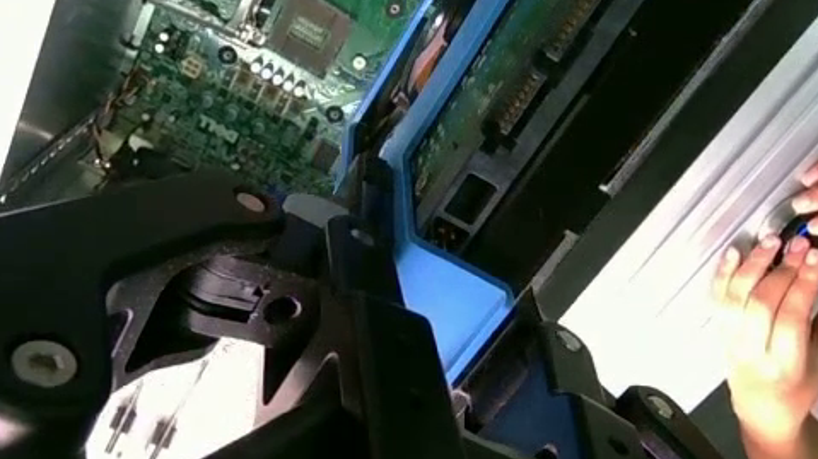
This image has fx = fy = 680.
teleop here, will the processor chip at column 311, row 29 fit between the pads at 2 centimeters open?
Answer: No.
